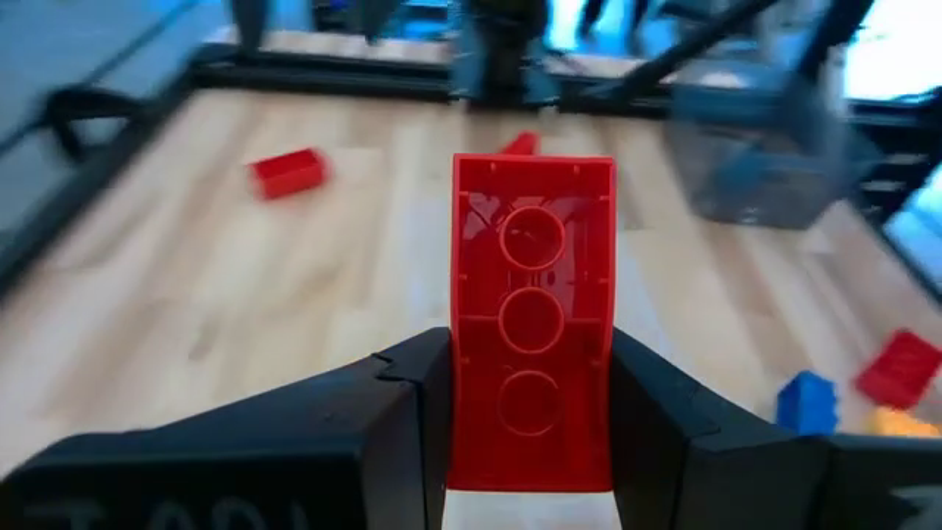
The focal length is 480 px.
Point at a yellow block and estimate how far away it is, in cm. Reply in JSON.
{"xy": [894, 424], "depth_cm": 29.9}
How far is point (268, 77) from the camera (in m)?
0.565
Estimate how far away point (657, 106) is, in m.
0.588
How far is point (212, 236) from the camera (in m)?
0.394
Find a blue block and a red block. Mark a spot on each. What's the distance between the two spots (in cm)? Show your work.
Blue block: at (805, 414), depth ≈ 28.7 cm
Red block: at (532, 200), depth ≈ 9.7 cm
Difference in the image plane ≈ 21.5 cm
Depth difference = 28.7 − 9.7 = 19.0 cm
Total distance = √(difference in the image plane² + depth difference²) = √(21.5² + 19.0²) = 28.7 cm
